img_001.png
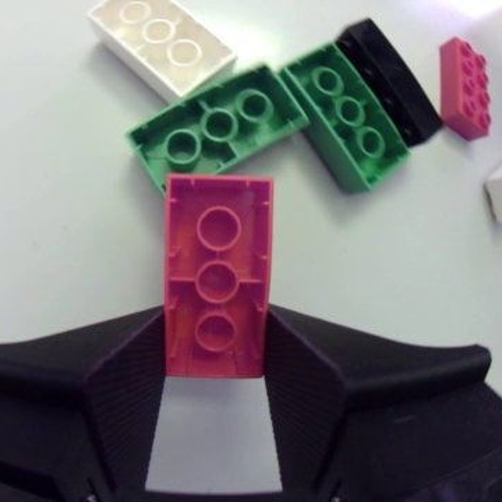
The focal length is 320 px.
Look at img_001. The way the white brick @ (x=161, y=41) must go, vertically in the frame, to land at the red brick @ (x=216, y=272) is down.
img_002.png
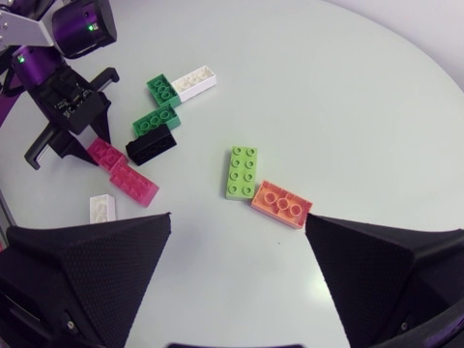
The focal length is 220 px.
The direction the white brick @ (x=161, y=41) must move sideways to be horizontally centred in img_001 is right.
